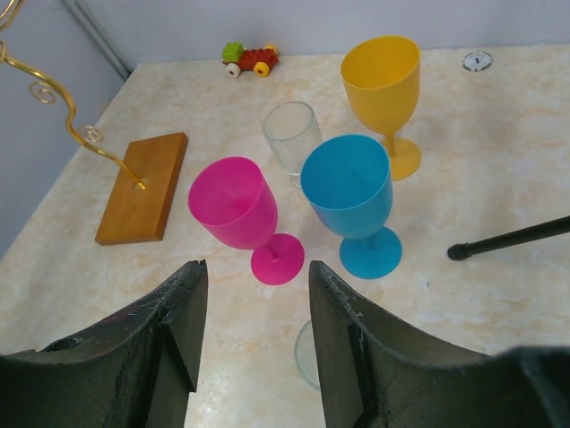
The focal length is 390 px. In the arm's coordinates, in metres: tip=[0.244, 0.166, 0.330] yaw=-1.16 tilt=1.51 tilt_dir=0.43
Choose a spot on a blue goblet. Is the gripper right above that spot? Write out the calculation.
Blue goblet: at (345, 177)
Going straight down, the gripper lands at: (366, 412)
Gap right in the image ≈ 0.027 m (measured in the arm's xy plane; from this camera angle, the point appears left of the landing spot)
Gap up in the image ≈ 0.197 m
Image right, in the arm's axes = (cos(yaw), sin(yaw)) = (cos(-1.16), sin(-1.16)) = (0.399, -0.917)
Image up, in the arm's axes = (-sin(yaw), cos(yaw)) = (0.917, 0.399)
Move = gap right × image right + gap up × image up = 0.027 × (0.399, -0.917) + 0.197 × (0.917, 0.399) = (0.191, 0.054) m
Goal = tip + move = (0.244, 0.166) + (0.191, 0.054) = (0.435, 0.220) m
Length of the move = √(0.191² + 0.054²) = 0.198 m
Lined up (within 0.02 m)? 0.198 ≥ 0.02, so no
